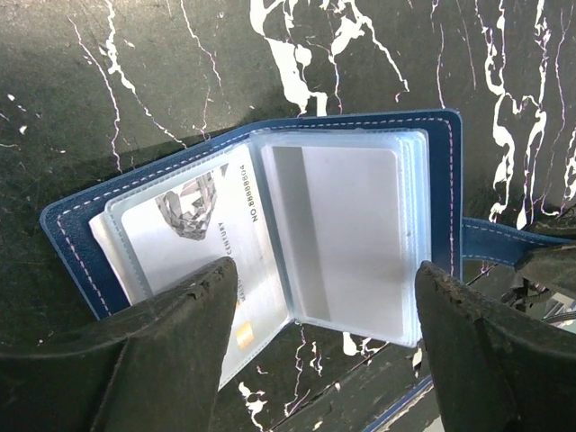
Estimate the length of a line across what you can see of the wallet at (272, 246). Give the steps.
Real size ~ 12.7 cm
Opposite edges: (78, 287), (460, 208)
Size in the image = sqrt((460 - 78)**2 + (287 - 208)**2) = 390 px
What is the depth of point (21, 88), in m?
0.112
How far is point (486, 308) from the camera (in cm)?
9.4
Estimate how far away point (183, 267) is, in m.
0.133
